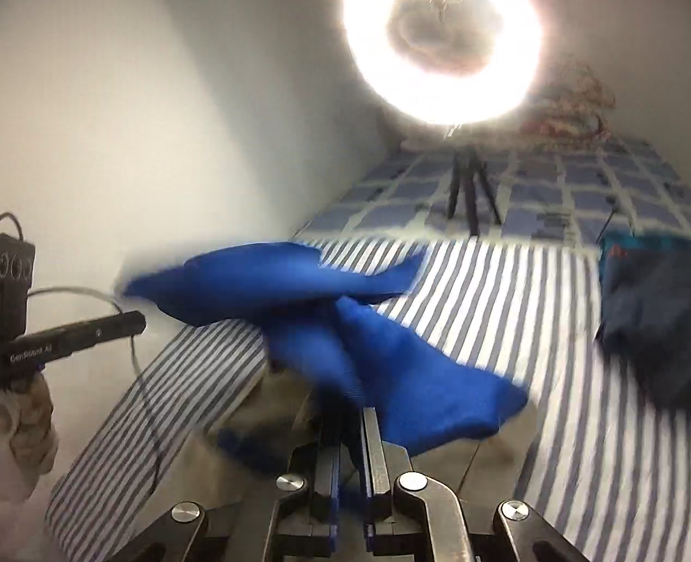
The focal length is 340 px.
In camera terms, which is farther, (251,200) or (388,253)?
(251,200)

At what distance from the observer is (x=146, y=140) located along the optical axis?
489 millimetres

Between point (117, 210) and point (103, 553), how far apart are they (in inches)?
20.45

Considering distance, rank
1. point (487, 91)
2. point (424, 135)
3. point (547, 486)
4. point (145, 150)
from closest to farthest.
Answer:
point (547, 486)
point (487, 91)
point (145, 150)
point (424, 135)

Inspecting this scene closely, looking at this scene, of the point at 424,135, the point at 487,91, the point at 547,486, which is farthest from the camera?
the point at 424,135

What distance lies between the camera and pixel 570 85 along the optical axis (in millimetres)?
681

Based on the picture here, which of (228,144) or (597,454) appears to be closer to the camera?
(597,454)

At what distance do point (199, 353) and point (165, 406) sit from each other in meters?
0.105

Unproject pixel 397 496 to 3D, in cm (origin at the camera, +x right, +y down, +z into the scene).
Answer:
(1.3, 5.0, 6.7)

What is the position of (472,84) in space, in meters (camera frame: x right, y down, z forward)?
(0.176, -0.284, 0.390)

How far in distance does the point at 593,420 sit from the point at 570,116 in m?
0.953

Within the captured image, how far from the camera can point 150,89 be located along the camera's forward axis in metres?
0.472

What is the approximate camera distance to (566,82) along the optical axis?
681 millimetres

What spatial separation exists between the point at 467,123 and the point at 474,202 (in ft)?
0.432

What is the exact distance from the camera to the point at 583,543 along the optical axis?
0.146 meters

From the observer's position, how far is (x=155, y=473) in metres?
0.316

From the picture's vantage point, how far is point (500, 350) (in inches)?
13.28

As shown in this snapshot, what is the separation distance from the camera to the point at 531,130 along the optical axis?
0.867 meters

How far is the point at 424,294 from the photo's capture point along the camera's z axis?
455mm

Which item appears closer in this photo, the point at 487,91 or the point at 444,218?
the point at 487,91

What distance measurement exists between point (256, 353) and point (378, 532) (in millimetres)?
417

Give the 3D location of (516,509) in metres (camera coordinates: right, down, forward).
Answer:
(0.040, 0.050, 0.056)

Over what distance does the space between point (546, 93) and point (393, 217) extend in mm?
667
